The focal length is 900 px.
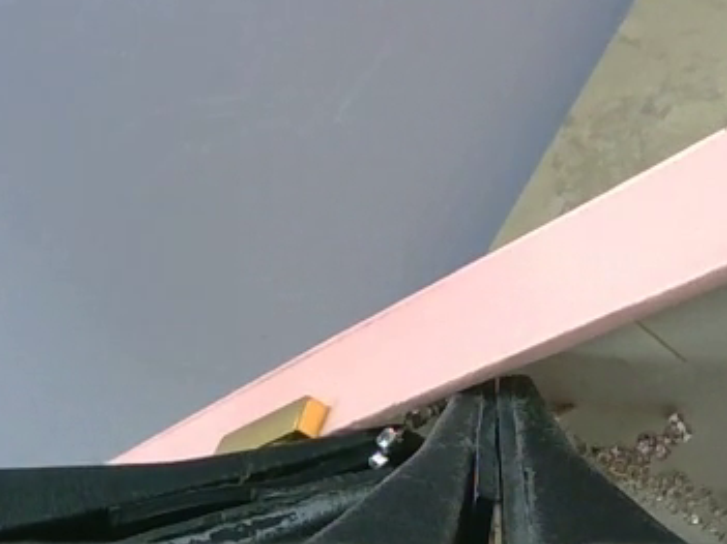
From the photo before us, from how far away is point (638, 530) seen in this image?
0.079 m

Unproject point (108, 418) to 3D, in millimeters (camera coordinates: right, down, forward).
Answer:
(-152, 90, 576)

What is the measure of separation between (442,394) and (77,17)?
433 millimetres

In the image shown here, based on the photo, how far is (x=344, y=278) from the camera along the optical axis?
59.8 cm

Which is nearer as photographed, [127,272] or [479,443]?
[479,443]

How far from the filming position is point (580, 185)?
0.536m

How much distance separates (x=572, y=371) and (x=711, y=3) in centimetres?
45.1

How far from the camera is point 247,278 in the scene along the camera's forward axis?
0.579m

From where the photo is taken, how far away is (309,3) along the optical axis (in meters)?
0.543

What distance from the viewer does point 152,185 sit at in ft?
1.790

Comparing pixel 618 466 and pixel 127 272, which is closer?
pixel 618 466

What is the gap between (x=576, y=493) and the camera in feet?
0.295

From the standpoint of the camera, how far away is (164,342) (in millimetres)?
574

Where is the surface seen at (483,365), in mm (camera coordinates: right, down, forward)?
(18, 14, 129)

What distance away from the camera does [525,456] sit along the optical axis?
0.330 ft

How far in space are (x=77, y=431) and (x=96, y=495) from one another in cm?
45.9

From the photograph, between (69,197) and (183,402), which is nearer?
(69,197)

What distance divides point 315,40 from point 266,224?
115mm

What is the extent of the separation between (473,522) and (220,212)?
0.489 meters

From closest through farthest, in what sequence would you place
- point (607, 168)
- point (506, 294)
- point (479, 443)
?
1. point (479, 443)
2. point (506, 294)
3. point (607, 168)

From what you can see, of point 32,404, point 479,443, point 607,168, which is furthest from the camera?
point 32,404

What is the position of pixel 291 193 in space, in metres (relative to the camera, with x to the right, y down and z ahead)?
(-0.042, -0.048, 0.571)
